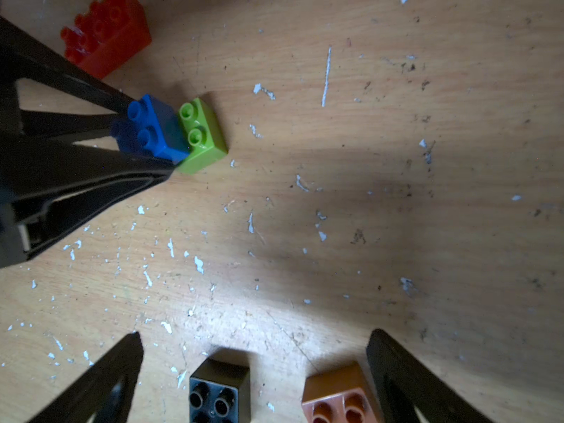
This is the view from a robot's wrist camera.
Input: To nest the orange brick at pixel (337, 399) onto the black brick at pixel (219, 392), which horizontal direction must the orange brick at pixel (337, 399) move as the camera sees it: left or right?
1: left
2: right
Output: 1
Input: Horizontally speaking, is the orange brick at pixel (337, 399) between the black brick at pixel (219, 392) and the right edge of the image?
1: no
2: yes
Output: 2
